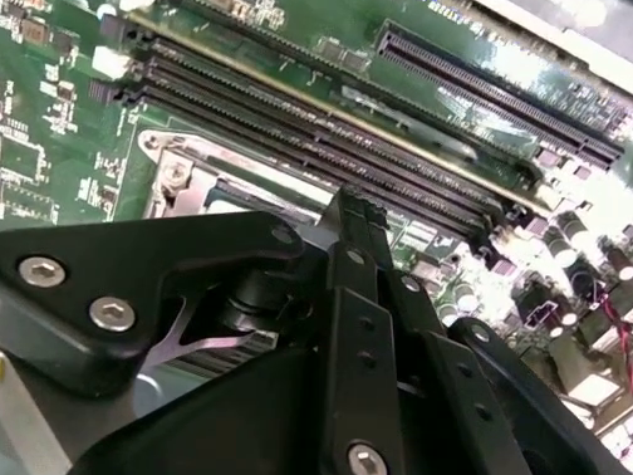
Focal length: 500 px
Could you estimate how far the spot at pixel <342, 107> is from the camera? 14.2 cm
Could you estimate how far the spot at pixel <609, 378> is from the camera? 19.9 cm
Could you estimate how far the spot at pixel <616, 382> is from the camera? 19.8 cm
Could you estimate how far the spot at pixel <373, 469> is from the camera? 6.1 cm
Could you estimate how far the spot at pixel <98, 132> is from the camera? 18.1 cm
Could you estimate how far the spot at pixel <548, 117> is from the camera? 15.9 cm
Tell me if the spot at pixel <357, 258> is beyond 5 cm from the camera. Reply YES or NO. YES
